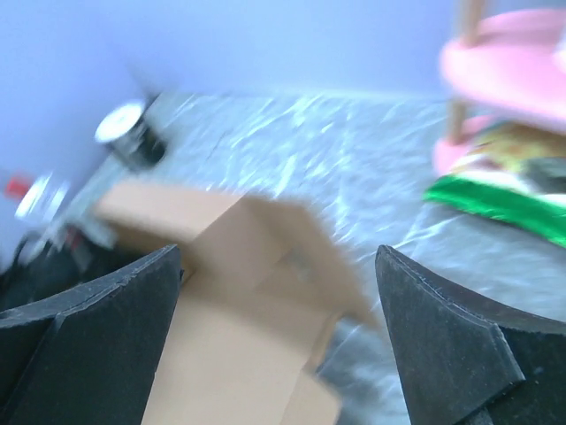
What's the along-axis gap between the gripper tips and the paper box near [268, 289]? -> 10.9 centimeters.
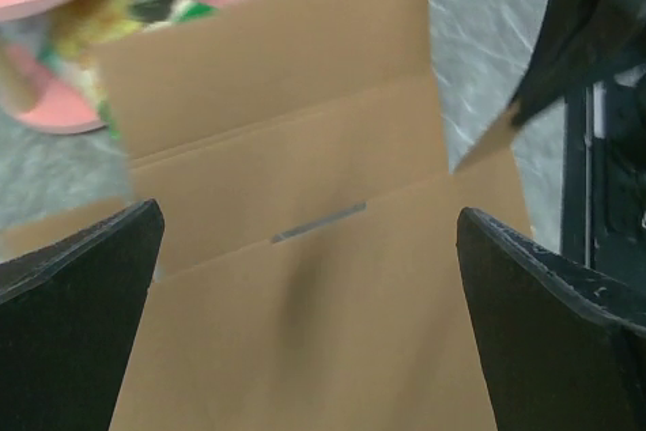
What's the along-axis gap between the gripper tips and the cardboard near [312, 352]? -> 3.4 centimeters.
